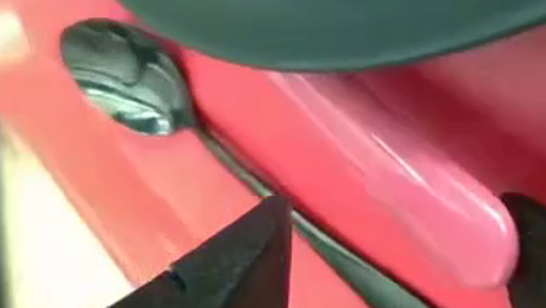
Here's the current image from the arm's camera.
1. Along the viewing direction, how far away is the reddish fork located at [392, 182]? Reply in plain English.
Looking through the camera, the reddish fork located at [392, 182] is about 4.3 inches away.
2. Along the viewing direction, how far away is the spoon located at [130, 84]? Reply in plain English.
Looking through the camera, the spoon located at [130, 84] is about 7.5 inches away.
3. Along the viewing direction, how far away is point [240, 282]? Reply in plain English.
Looking through the camera, point [240, 282] is about 2.9 inches away.
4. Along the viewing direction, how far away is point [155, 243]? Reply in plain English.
Looking through the camera, point [155, 243] is about 8.4 inches away.
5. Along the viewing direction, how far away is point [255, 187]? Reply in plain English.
Looking through the camera, point [255, 187] is about 6.7 inches away.
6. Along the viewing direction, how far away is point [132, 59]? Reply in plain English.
Looking through the camera, point [132, 59] is about 7.4 inches away.
